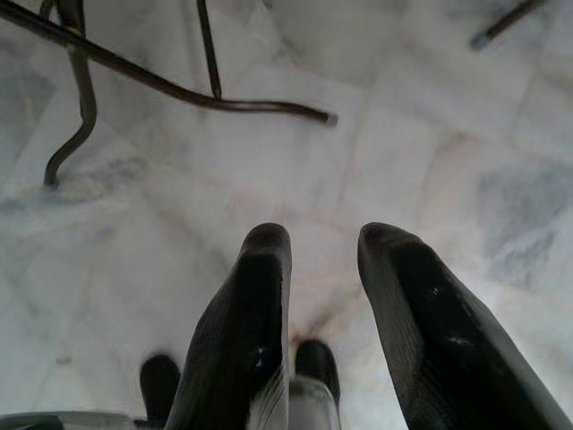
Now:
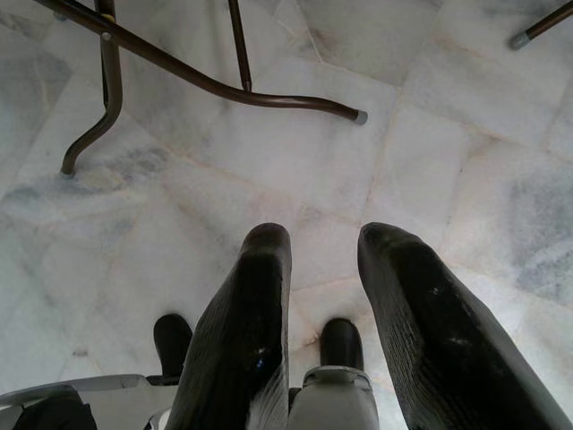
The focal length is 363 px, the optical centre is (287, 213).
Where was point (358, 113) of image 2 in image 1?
[328, 116]
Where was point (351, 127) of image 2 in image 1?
[322, 130]
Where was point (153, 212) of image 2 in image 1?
[134, 220]
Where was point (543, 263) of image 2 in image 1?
[513, 254]
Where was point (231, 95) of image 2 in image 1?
[203, 103]
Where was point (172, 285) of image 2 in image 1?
[152, 290]
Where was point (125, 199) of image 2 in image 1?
[107, 208]
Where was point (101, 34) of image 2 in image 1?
[67, 47]
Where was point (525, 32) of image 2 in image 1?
[486, 33]
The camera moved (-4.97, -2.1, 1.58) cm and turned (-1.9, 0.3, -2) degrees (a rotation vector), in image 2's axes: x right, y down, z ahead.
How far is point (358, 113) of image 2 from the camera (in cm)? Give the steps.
Same point in image 1: (328, 116)
Lens distortion: small
With the camera's turn undone = (328, 116) rotated by (1.9, -0.3, 2) degrees = (330, 105)
Disparity in x = 330 - 358 = -28 px
Pixels from centre = 330 - 287 = 43 px
Depth = (focal length * move right - pixels from centre * move ahead) / disparity = (363 * (-4.97) - 43 * 1.58) / (-28) = (-1804.11 - 67.94) / (-28) = -1872.05 / (-28) = 66.9 cm
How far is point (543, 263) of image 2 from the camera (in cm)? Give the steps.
Same point in image 1: (513, 254)
Lens distortion: small
With the camera's turn undone = (513, 254) rotated by (1.9, -0.3, 2) degrees = (508, 250)
Disparity in x = 508 - 543 = -35 px
Pixels from centre = 508 - 287 = 221 px
Depth = (focal length * move right - pixels from centre * move ahead) / disparity = (363 * (-4.97) - 221 * 1.58) / (-35) = (-1804.11 - 349.18) / (-35) = -2153.29 / (-35) = 61.5 cm
